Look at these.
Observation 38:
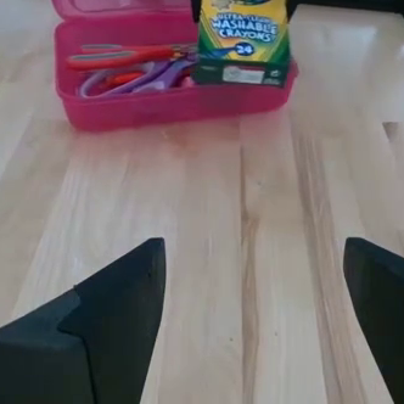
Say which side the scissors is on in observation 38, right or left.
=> left
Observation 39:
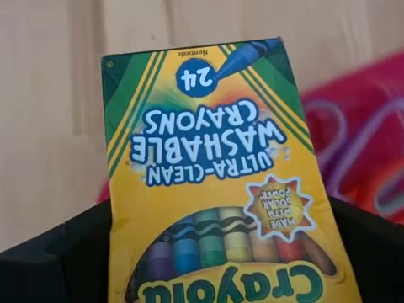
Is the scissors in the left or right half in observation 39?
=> right
